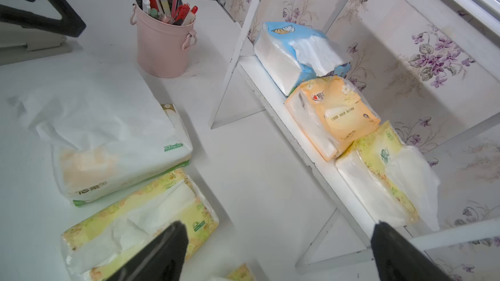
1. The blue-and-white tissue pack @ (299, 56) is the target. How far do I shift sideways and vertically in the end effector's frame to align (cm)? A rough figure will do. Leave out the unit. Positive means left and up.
-3, 5
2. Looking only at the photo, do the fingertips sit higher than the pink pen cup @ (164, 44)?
no
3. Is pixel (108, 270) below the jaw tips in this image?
yes
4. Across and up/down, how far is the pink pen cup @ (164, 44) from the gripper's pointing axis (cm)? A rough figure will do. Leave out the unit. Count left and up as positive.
21, 5
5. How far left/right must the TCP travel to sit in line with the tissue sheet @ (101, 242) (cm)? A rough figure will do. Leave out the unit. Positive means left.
17
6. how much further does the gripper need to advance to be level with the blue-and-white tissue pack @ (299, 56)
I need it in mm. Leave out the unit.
206
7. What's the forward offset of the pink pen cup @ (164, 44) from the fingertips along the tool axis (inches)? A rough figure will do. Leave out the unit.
12
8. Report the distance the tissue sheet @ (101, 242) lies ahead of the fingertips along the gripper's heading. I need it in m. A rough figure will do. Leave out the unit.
0.06
